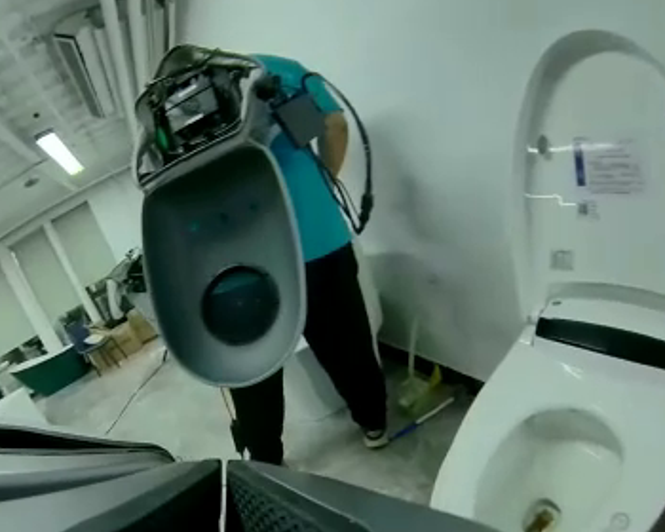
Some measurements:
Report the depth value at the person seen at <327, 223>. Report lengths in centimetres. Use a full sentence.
The camera is separated from the person seen at <327, 223> by 72.5cm.

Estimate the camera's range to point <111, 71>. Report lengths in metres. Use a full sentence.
Looking through the camera, point <111, 71> is about 1.726m away.

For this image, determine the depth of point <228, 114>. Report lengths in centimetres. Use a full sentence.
From where the picture was taken, point <228, 114> is about 61.7cm away.

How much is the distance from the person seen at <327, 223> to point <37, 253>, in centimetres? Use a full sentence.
The distance from the person seen at <327, 223> to point <37, 253> is 470.6cm.

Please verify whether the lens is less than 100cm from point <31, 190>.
No.

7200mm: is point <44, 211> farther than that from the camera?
No.

